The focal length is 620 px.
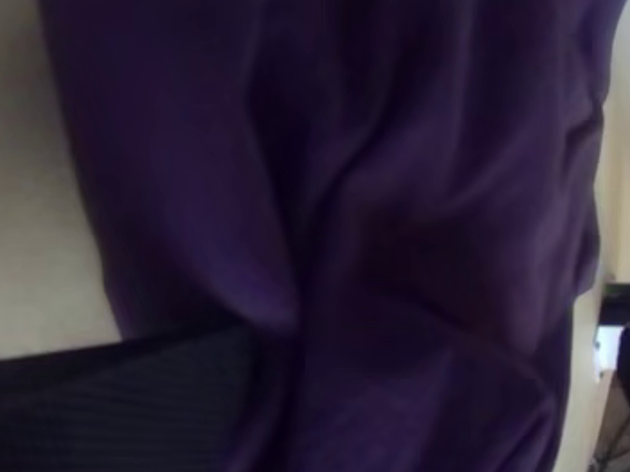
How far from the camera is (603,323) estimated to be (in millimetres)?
515

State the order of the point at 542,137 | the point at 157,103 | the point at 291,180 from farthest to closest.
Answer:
the point at 542,137 → the point at 291,180 → the point at 157,103

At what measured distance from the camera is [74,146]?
0.110 meters

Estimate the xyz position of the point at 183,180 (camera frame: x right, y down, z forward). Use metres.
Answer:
(-0.022, -0.009, 0.099)

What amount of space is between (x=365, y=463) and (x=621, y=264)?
63.8cm

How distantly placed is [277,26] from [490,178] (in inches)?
2.33

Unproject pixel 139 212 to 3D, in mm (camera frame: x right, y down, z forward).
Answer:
(-29, -3, 100)

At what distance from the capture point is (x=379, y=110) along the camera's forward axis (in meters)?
0.126

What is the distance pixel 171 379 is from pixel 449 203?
0.252 feet

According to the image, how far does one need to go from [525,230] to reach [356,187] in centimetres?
4.7

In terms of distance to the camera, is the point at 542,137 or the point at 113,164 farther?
the point at 542,137

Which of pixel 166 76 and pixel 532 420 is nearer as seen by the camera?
pixel 166 76

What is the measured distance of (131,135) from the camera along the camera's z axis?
0.098 metres

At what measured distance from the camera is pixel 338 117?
0.121m

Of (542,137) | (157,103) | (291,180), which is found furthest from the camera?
(542,137)

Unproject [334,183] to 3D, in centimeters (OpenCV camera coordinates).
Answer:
(0.4, -1.0, 12.1)

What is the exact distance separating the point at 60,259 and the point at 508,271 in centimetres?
9.8

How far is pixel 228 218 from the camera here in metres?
0.102

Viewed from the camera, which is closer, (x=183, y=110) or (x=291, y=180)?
(x=183, y=110)

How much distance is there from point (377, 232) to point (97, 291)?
0.059 meters

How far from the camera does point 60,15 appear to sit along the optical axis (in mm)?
100

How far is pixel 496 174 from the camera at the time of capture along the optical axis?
0.138 meters

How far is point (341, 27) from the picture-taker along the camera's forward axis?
0.420 feet
